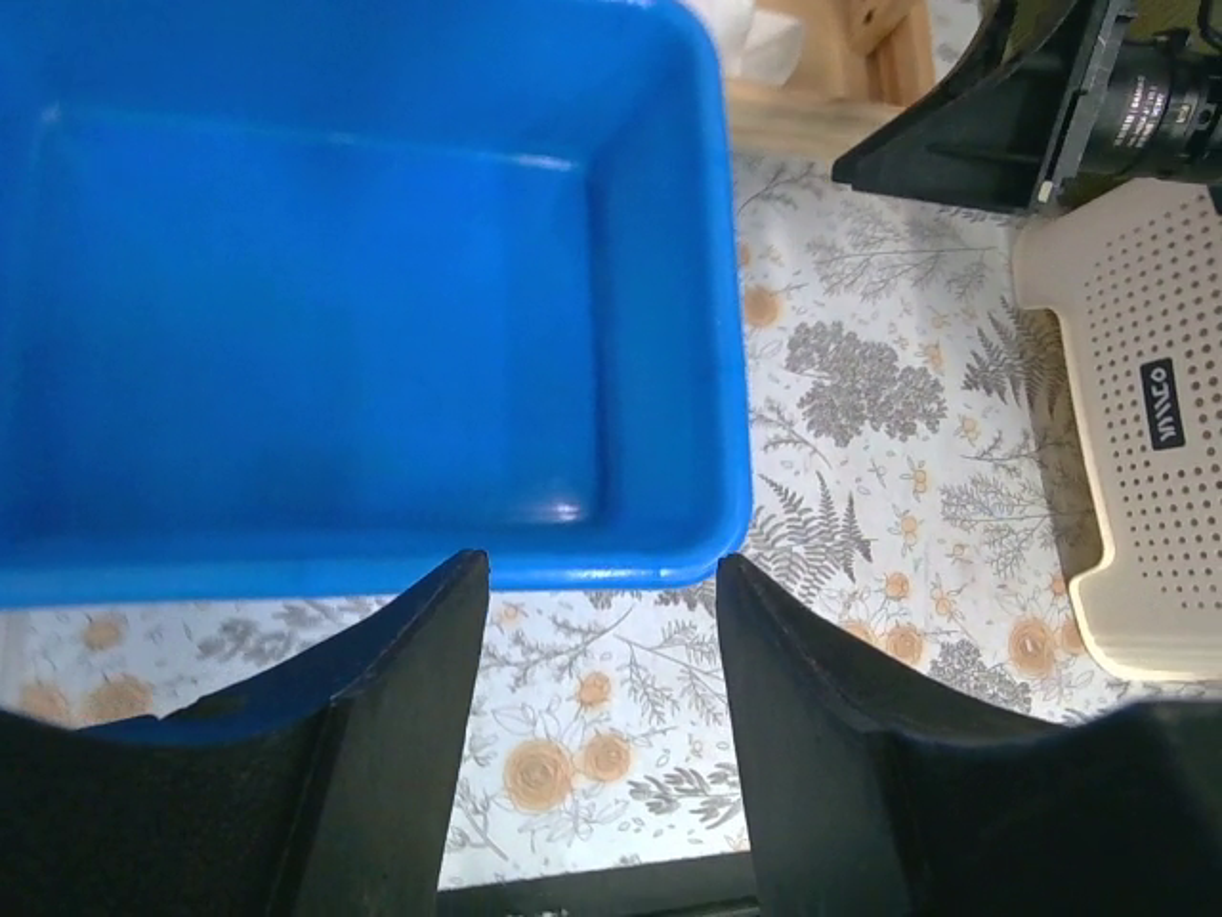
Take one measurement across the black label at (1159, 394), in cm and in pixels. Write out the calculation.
Physical size ≈ 5.5 cm
Edges: (1154, 362), (1169, 447)
Apparent size = √((1169 − 1154)² + (447 − 362)²) = 86 px
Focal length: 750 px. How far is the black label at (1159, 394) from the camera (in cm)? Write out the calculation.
Depth = focal length × physical size / apparent size = 750 × 5.5 / 86 = 48.0 cm
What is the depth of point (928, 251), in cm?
56.2
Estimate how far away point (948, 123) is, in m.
0.334
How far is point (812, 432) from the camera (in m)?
0.507
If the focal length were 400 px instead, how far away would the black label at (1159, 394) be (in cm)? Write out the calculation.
Depth = focal length × physical size / apparent size = 400 × 5.5 / 86 = 25.6 cm
